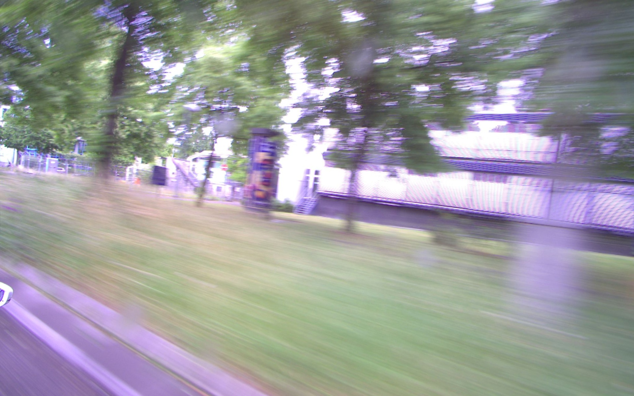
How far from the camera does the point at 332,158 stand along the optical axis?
52.0ft

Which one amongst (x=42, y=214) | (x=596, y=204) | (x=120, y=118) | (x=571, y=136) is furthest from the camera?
(x=596, y=204)

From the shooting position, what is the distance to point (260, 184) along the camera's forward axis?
15.3 metres

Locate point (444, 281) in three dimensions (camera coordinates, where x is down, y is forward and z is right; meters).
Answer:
(1.15, 5.24, 2.02)

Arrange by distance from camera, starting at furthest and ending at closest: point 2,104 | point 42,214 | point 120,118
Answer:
1. point 2,104
2. point 120,118
3. point 42,214

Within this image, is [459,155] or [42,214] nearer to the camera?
[42,214]

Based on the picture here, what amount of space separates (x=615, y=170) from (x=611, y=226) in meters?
23.3

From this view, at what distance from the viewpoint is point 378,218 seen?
90.8 feet

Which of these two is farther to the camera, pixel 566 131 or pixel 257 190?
pixel 257 190

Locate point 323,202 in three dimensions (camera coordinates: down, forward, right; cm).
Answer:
(-41, 3004, 48)

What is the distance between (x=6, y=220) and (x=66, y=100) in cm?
950

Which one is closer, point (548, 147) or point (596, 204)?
point (548, 147)

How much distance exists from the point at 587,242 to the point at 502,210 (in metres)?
5.36

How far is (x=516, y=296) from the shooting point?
15.3ft

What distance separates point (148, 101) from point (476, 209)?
74.4 feet

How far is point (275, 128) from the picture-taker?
50.4 ft

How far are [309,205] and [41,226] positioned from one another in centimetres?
2708

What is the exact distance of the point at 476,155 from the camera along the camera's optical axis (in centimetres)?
2446

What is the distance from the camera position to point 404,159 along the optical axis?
38.8 ft

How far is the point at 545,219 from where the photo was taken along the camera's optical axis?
138 inches

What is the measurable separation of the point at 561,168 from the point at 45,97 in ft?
45.6

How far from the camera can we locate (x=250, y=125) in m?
15.8

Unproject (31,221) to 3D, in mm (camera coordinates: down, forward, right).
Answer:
(190, 4373, -3847)
